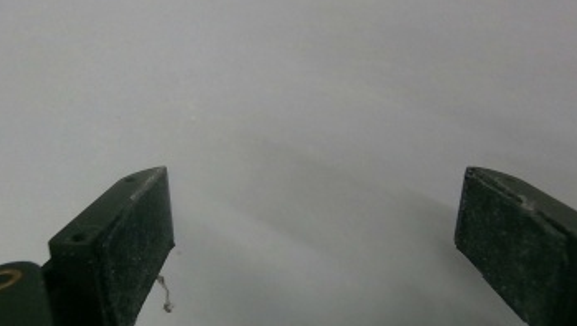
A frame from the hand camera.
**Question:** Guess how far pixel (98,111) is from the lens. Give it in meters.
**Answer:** 0.151 m.

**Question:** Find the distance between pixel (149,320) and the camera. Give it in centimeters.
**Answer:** 12.4 cm.

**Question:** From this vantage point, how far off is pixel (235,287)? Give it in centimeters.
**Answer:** 12.1 cm.

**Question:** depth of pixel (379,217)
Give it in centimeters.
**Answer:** 11.7 cm.

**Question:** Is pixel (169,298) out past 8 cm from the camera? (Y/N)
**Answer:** Y.

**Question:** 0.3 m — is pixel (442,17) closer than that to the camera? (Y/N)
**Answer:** Y.

